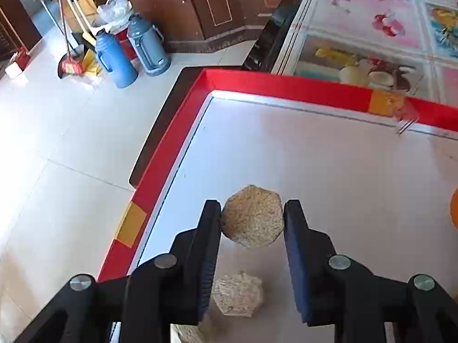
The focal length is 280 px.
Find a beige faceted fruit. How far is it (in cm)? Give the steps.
Position in the image: (252, 222)
Opposite edges: (244, 245), (262, 188)
Size in the image = sqrt((262 - 244)^2 + (245 - 188)^2) = 60 px
True size ≈ 2.6 cm
Distance from the camera = focal length * true size / size in the image = 280 * 2.6 / 60 = 12.1 cm
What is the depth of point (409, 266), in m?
0.131
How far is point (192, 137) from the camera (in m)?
0.200
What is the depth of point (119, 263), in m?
0.137
